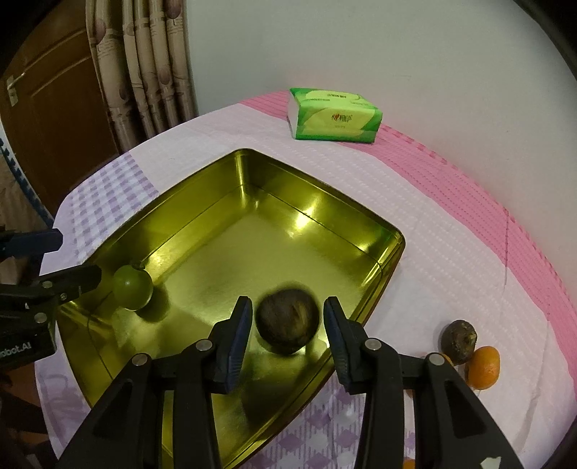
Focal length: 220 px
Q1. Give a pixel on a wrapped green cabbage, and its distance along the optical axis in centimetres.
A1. I can't tell, because I don't see any wrapped green cabbage.

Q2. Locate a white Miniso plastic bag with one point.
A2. No white Miniso plastic bag in view, so I can't say.

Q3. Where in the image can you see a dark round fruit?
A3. x=289, y=326

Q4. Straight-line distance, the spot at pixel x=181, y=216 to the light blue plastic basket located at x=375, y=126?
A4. I can't find the light blue plastic basket in this picture.

